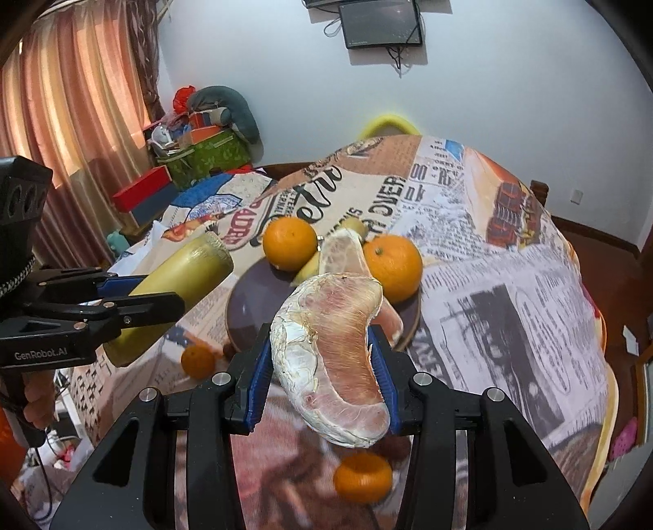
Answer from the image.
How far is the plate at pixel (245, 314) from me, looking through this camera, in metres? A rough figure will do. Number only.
0.25

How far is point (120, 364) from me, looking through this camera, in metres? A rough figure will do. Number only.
0.12

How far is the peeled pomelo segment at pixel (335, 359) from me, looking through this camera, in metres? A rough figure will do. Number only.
0.09

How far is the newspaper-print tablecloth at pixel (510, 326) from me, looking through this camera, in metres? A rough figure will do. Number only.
0.20

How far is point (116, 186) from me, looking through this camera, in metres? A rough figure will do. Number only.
1.28

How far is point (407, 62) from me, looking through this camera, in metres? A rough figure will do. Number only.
0.91

